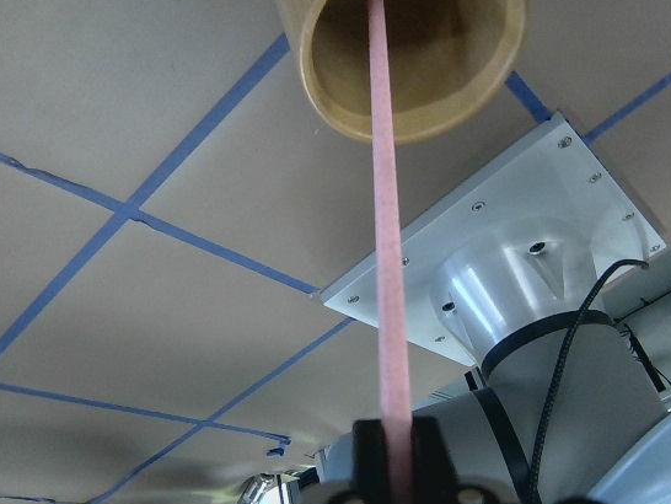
Question: What's the camera's distance to pixel (32, 141)? Report lengths in cm. No need to be exact. Tell me briefly.
Answer: I'd estimate 34 centimetres.

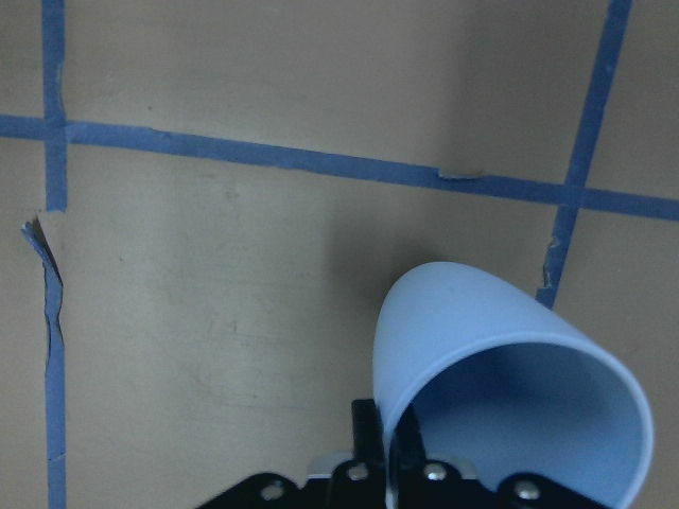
Question: What's the camera's distance to pixel (323, 410)? Report lengths in cm. No need to be exact. Tell me briefly.
Answer: I'd estimate 26 centimetres.

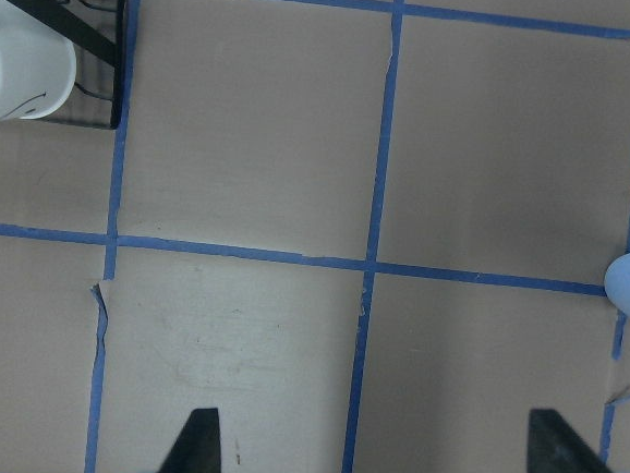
Question: What's the camera's distance to pixel (354, 318)? Report lengths in cm. No need to be exact. Tell me briefly.
Answer: I'd estimate 47 centimetres.

